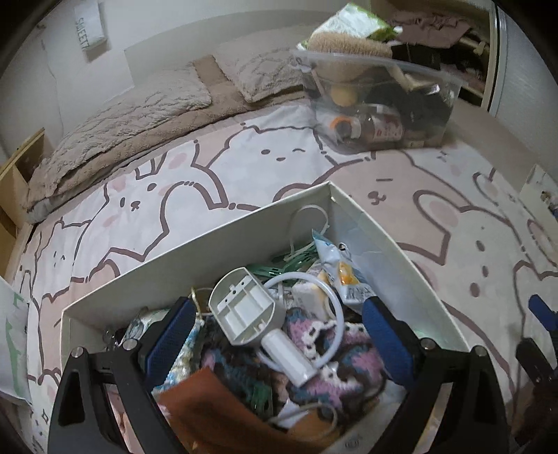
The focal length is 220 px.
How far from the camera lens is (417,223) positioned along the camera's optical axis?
0.271m

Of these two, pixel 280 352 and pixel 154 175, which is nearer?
pixel 280 352

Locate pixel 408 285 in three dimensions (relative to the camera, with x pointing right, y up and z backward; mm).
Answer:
(91, -32, -126)

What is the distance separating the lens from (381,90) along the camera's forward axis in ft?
0.946

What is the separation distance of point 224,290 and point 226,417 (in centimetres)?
10.5

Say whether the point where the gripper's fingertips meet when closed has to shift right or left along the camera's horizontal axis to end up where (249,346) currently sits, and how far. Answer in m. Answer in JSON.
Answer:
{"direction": "left", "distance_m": 0.020}

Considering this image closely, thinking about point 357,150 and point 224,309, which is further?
point 357,150

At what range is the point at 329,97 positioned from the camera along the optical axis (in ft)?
1.139

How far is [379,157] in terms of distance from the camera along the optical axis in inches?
14.77

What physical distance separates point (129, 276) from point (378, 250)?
0.667 feet

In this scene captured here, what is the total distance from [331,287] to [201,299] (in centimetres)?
11.3

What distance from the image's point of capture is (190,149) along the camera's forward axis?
465 millimetres

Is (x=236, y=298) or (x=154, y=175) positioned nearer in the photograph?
(x=236, y=298)

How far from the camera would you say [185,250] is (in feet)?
0.519

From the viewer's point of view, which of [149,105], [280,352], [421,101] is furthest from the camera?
[149,105]

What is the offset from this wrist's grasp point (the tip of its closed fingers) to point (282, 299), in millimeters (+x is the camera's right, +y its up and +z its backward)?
(5, -13, -35)

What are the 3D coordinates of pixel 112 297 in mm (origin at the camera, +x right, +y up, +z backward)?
(-154, -54, -152)

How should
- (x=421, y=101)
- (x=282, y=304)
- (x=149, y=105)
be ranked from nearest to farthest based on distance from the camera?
(x=282, y=304), (x=421, y=101), (x=149, y=105)

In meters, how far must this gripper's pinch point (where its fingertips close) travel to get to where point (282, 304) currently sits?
0.036

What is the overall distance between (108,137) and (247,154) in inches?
19.03

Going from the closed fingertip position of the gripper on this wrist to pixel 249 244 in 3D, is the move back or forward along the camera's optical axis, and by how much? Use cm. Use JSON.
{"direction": "forward", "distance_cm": 5.3}

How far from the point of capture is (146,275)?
0.512 feet

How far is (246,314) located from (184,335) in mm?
72

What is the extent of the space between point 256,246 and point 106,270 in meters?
0.309

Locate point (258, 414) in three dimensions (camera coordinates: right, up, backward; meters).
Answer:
(-0.013, -0.122, -0.113)

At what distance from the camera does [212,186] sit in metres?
0.369

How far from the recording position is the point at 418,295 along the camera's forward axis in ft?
0.386
